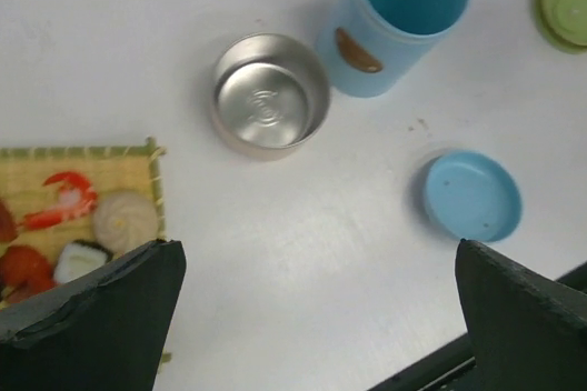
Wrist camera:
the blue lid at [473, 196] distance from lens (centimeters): 55
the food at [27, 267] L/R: left
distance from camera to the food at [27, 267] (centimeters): 43
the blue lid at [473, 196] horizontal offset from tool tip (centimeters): 18 right
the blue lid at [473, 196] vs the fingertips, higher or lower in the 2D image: higher
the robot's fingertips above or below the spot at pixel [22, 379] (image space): above
